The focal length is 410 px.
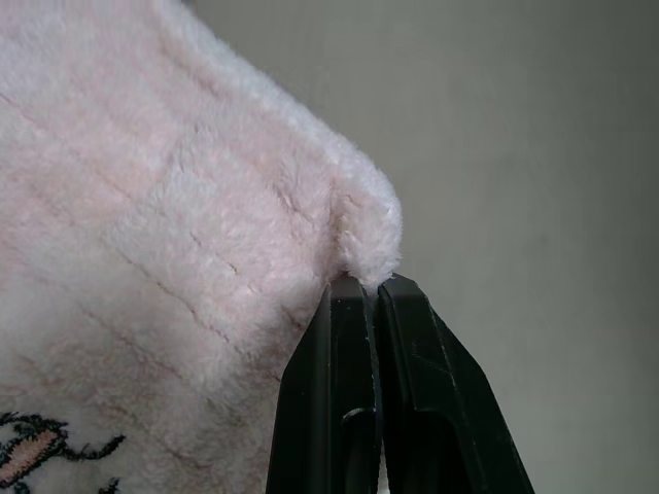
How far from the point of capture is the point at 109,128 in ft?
0.312

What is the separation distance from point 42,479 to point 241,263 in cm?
5.9

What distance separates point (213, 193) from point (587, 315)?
9.8 centimetres

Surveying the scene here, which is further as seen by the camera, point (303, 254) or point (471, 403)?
point (303, 254)

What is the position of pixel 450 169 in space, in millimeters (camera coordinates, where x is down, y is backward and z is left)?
(-21, -106, -32)

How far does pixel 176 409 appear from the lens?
0.087 metres

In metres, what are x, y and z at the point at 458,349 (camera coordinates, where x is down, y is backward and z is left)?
(0.017, -0.069, -0.022)

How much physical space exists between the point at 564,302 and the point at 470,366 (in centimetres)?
5.3

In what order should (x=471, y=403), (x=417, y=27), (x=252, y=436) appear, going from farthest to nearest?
(x=417, y=27) > (x=252, y=436) > (x=471, y=403)

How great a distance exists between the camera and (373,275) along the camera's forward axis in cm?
9.0

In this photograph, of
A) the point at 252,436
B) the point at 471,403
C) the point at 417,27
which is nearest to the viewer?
the point at 471,403

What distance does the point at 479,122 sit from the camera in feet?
0.366

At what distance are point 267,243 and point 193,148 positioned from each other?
2.9cm

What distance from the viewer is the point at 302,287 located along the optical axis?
95 millimetres

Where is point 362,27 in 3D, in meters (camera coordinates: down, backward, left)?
(-0.064, -0.115, -0.010)

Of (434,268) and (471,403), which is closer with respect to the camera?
(471,403)

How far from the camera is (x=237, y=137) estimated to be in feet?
0.317

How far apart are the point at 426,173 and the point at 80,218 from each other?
0.084 metres

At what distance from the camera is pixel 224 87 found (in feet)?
0.320

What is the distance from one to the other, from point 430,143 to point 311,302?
0.053 meters

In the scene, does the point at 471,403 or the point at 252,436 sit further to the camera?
the point at 252,436

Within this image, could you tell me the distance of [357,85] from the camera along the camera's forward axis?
10.9 cm

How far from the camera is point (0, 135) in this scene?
91mm
